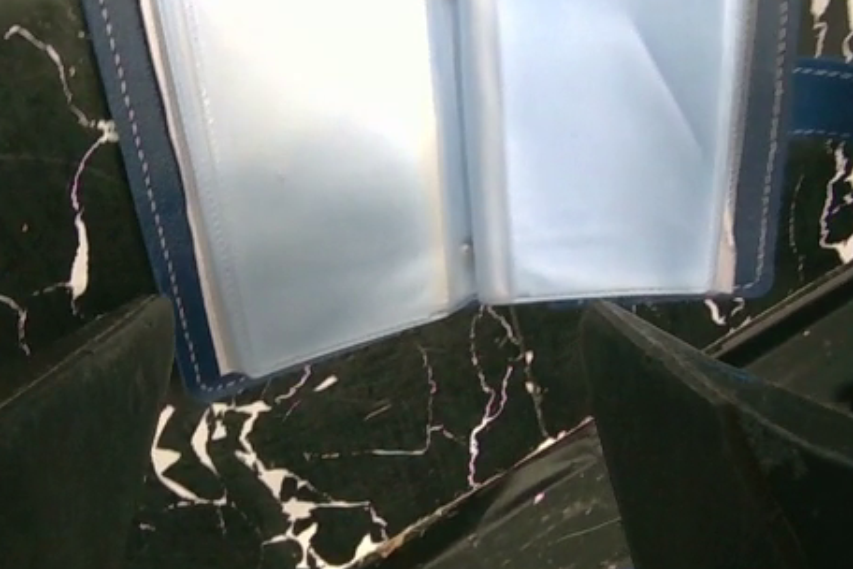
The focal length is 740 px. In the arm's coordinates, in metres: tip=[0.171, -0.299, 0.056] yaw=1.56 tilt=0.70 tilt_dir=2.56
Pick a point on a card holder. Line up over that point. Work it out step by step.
Card holder: pixel (418, 118)
Spot straight below the gripper: (322, 268)
Gap right in the picture ≈ 0.023 m
Gap up in the picture ≈ 0.035 m
Picture right, in the arm's axes = (cos(yaw), sin(yaw)) = (cos(1.56), sin(1.56)) = (0.011, 1.000)
Picture up, in the arm's axes = (-sin(yaw), cos(yaw)) = (-1.000, 0.011)
Move = gap right × picture right + gap up × picture up = 0.023 × (0.011, 1.000) + 0.035 × (-1.000, 0.011) = (-0.035, 0.023) m
Goal = tip + move = (0.171, -0.299) + (-0.035, 0.023) = (0.136, -0.276) m
Distance to move = √((-0.035)² + 0.023²) = 0.042 m
Lined up before moving (within 0.02 m)? 0.042 ≥ 0.02, so no
